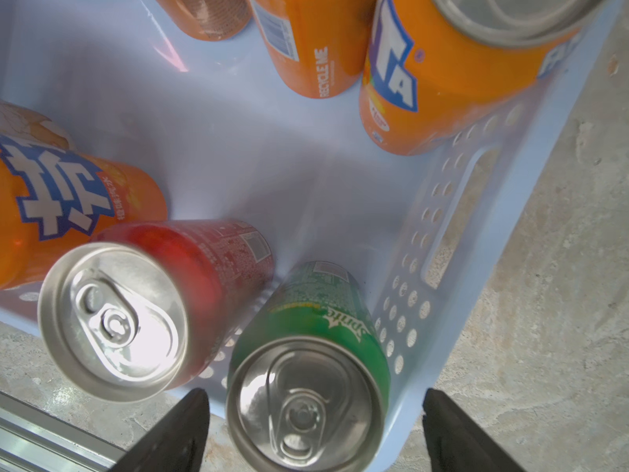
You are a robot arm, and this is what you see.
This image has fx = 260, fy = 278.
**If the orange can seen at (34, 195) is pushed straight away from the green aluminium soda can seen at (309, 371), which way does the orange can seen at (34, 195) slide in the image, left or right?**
left

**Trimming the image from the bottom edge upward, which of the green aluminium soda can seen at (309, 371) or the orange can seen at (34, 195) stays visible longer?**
the orange can

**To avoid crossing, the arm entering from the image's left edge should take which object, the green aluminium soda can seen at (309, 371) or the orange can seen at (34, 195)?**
the orange can

